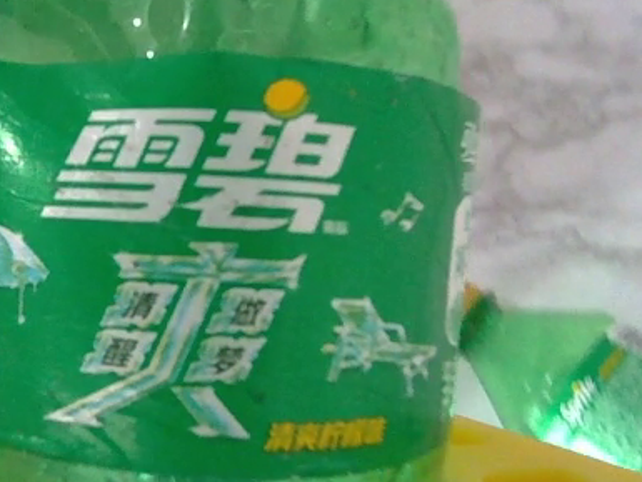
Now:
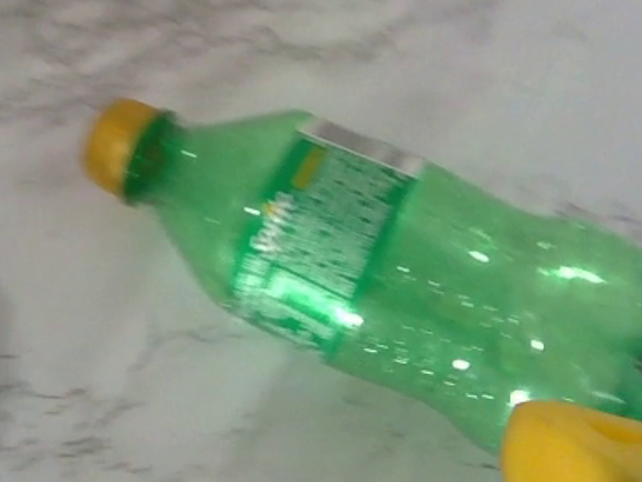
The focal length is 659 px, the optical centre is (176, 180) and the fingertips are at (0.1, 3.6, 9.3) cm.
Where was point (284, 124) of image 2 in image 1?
[590, 323]
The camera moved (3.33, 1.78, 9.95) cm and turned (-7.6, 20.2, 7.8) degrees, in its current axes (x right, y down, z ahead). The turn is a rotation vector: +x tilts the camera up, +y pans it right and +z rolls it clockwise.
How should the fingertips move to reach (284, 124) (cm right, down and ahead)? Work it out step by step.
In image 1: (590, 323)
Lens distortion: small
Corrected for the turn = (590, 323) rotated by (7.6, -20.2, -7.8) degrees = (320, 186)
Disparity in y = 186 − 124 = 62 px
Pixels from centre = 186 − 180 = 6 px
Depth = (focal length × move down − pixels from centre × move ahead) ÷ disparity = (659 × 1.78 − 6 × 9.95) ÷ 62 = (1173.02 − 59.7) ÷ 62 = 1113.32 ÷ 62 = 18.0 cm
Right of the camera = (x − centre x) × depth ÷ focal length = (284 − 176) × 18.0 ÷ 659 = 2.9 cm
Down from the camera = (y − centre y) × depth ÷ focal length = (124 − 180) × 18.0 ÷ 659 = -1.5 cm
Offset = (right, down, depth) − fingertips = (2.9, -1.5, 18.0) − (0.1, 3.6, 9.3) = (2.8, -5.1, 8.7) cm
Would closing now pinch that exact spot? no
